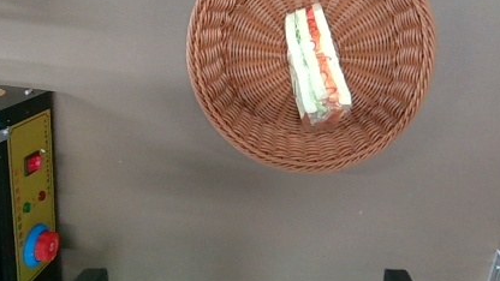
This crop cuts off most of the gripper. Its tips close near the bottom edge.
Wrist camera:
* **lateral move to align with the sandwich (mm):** right by 49
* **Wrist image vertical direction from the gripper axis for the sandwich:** up
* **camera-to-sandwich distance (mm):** 504
